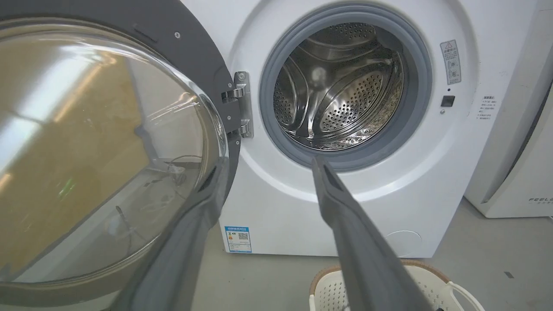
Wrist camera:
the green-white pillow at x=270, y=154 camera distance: Not found.
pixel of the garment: Not visible.
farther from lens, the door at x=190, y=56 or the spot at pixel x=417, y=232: The spot at pixel x=417, y=232.
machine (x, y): x=281, y=216
